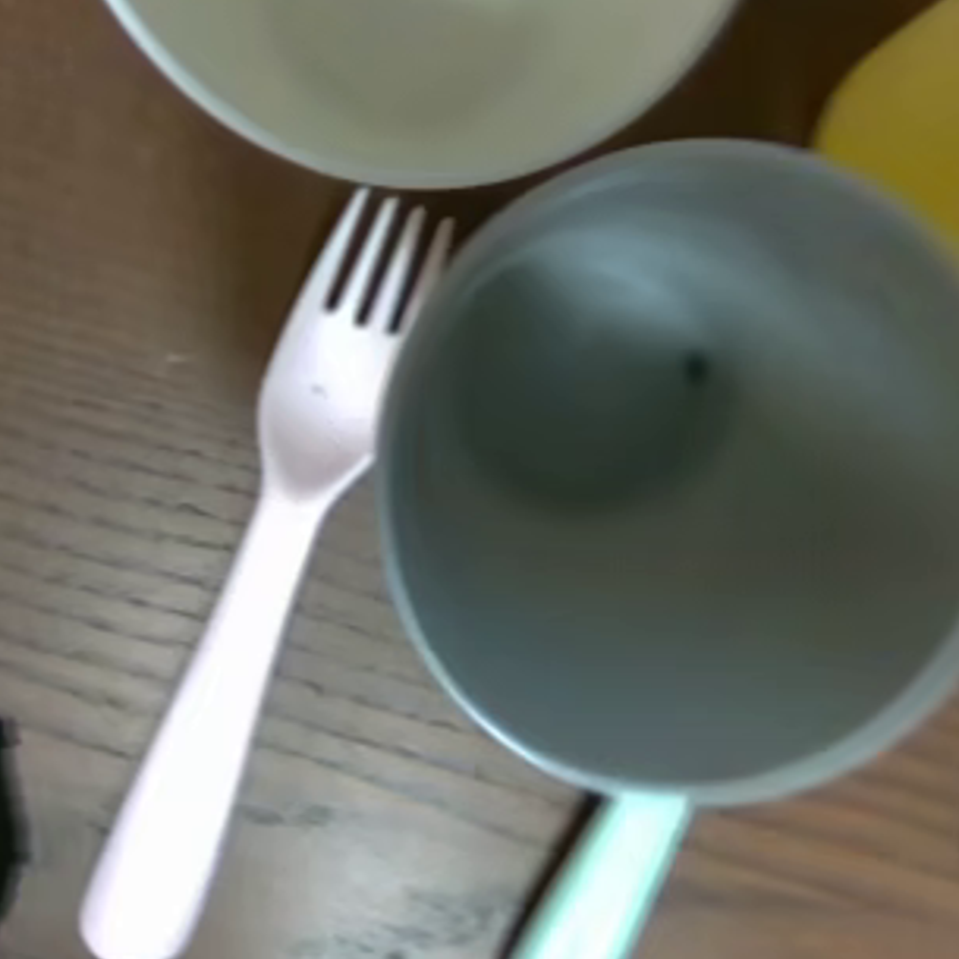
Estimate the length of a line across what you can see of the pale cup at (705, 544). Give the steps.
Actual size ≈ 7.9 cm
Edges: (705, 139), (705, 806)
Size in the image = 806 − 139 = 667 px
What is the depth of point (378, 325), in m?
0.191
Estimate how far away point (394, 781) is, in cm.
20.8
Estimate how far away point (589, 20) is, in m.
0.189
